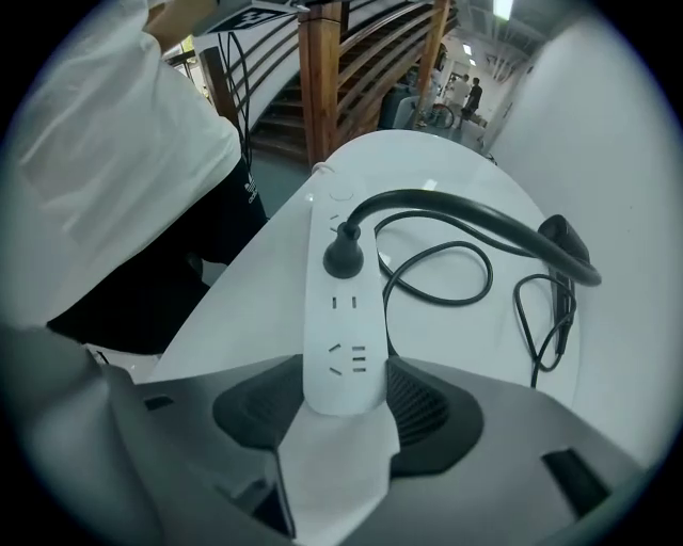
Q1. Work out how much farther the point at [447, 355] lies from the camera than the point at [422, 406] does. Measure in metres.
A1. ~0.061 m.

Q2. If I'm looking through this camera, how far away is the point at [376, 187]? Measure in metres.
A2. ~0.191 m.

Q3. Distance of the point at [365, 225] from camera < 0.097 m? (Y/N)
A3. N.

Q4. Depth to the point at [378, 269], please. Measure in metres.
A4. ~0.121 m.

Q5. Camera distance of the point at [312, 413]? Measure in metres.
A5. ~0.100 m.

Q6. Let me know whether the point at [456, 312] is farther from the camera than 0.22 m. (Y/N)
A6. N.

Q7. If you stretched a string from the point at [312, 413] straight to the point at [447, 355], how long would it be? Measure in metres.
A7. ~0.125 m.

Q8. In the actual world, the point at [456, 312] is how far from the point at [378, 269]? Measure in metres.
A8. ~0.095 m.

